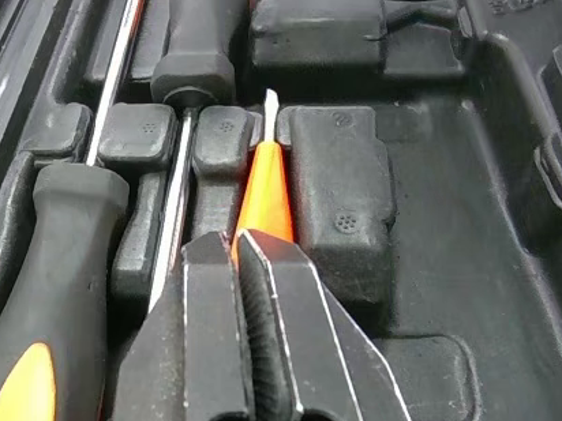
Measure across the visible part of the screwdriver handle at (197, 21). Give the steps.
Actual size ≈ 1.9 cm
Edges: (170, 17), (238, 28)
Apparent size = √((238 - 170)² + (28 - 17)²) = 69 px
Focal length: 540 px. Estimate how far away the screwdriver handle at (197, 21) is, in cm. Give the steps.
Distance from the camera = focal length · actual size / apparent size = 540 · 1.9 / 69 = 14.9 cm
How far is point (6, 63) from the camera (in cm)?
14.5
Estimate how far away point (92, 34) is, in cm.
16.6
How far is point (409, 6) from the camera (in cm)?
16.3
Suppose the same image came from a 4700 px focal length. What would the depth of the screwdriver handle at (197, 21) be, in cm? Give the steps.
Distance from the camera = focal length · actual size / apparent size = 4700 · 1.9 / 69 = 129.4 cm
